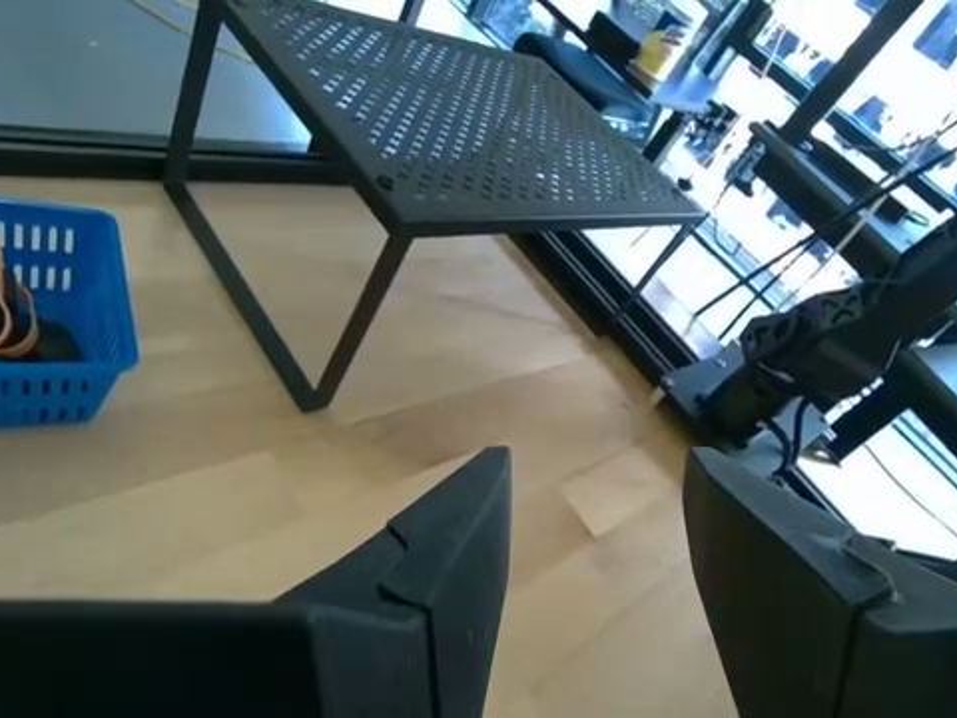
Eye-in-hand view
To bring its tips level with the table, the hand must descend 10 in.
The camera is 13 in above the table.
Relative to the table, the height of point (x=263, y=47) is 6 in.
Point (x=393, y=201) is 6 in above the table.
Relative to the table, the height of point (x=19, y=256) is 1 in.
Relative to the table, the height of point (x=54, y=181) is 0 in.
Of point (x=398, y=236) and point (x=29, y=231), point (x=29, y=231) is lower.
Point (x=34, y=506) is 0 in above the table.
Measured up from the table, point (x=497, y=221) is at 6 in.
